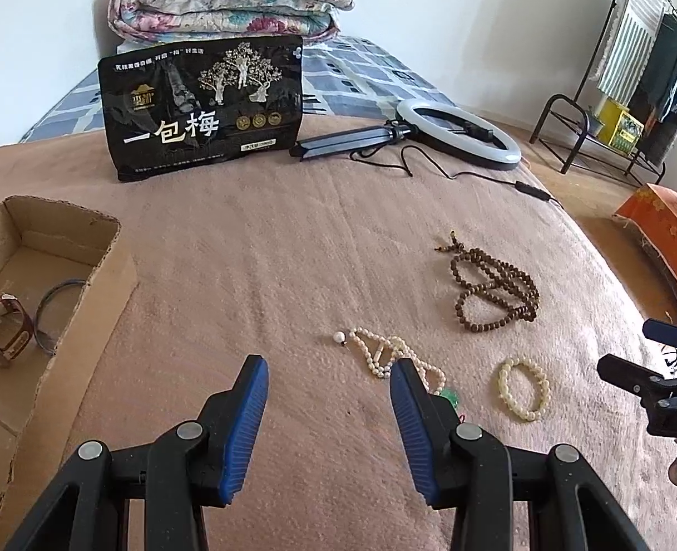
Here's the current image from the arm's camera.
- the surface at [301, 399] range from camera: 22 centimetres.
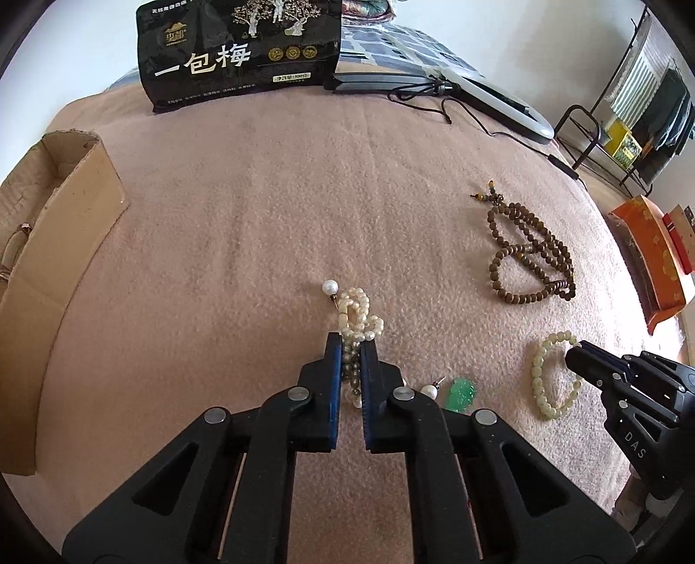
- the surface at [411, 210] range from camera: 19 centimetres.
